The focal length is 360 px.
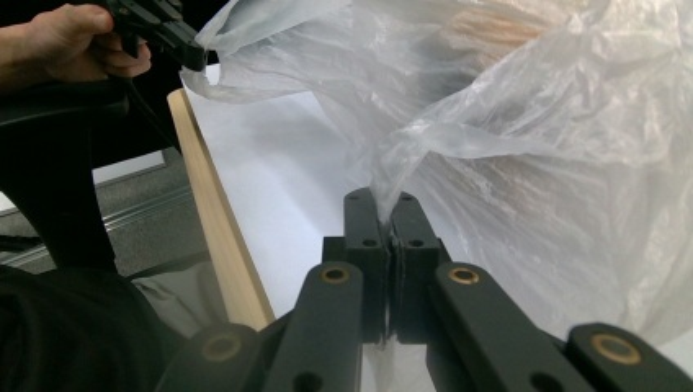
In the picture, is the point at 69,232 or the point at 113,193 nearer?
the point at 69,232

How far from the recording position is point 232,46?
0.978 feet

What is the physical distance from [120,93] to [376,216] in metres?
0.405

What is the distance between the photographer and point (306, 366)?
0.047 metres

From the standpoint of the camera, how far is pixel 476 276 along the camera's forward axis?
69 millimetres

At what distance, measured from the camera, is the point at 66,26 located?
294 mm

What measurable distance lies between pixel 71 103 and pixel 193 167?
5.57 inches

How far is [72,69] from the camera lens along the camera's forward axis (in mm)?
348

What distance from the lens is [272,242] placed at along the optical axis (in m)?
0.260

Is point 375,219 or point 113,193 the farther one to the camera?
point 113,193

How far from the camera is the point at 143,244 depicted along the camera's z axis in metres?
1.258

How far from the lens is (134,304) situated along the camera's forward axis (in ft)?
1.112

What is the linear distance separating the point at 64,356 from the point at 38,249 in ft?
4.344

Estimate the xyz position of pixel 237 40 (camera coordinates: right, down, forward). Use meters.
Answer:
(-0.089, -0.128, 0.292)

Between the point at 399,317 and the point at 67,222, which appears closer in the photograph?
the point at 399,317

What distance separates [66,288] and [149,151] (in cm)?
124.3

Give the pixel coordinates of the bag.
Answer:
(401, 164)

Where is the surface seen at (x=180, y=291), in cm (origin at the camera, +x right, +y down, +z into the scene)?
(-17.3, 10.1, 37.1)
